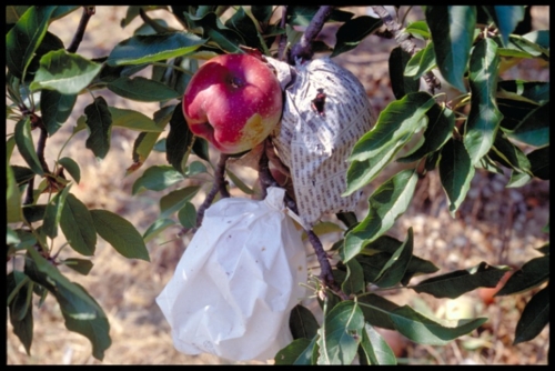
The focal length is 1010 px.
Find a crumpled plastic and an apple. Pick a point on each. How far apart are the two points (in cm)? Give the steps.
Crumpled plastic: pixel (236, 281), depth ~ 81.2 cm
Apple: pixel (233, 102), depth ~ 77.5 cm
Offset across the image ~ 14.1 cm
Depth offset = 81.2 - 77.5 = 3.7 cm
Total distance = sqrt(offset across the image**2 + depth offset**2) = sqrt(14.1**2 + 3.7**2) = 14.6 cm
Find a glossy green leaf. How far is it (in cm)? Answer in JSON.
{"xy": [482, 100], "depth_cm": 69.5}
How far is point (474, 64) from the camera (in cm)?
70.1
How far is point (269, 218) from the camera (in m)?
0.83
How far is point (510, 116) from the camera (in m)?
0.75
